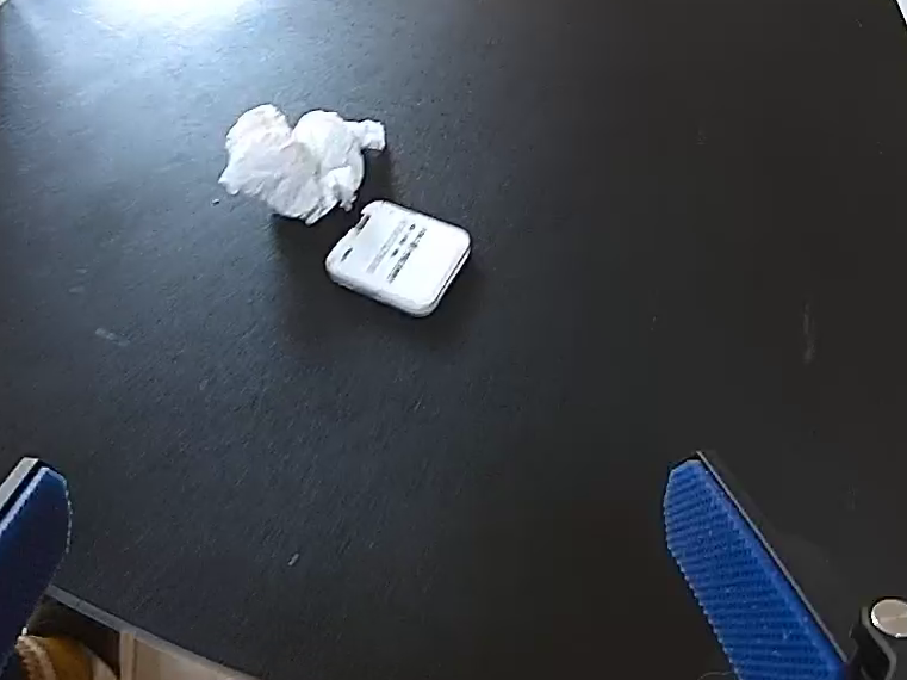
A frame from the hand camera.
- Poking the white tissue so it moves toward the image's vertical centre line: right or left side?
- Left.
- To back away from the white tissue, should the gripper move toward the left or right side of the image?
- Right.
